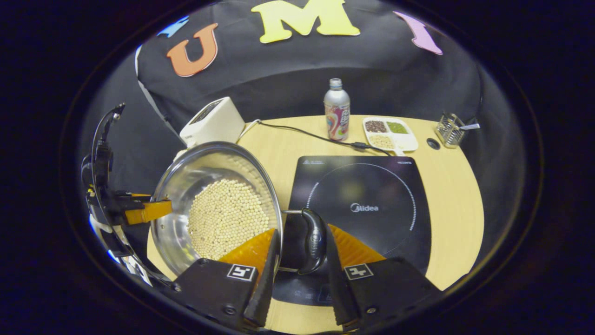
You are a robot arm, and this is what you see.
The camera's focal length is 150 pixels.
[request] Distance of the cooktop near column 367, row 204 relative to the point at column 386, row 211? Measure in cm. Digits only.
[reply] 3.8
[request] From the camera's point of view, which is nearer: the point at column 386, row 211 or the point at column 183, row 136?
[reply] point at column 386, row 211
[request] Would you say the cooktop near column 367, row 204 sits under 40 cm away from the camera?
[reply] Yes.
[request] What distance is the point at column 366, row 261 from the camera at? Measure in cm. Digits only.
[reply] 7.2
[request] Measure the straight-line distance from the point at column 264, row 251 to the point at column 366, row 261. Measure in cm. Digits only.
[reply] 7.3
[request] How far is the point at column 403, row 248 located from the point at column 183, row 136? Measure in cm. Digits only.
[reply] 60.1
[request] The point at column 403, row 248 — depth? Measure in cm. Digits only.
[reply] 16.2
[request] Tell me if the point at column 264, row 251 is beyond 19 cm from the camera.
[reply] No.
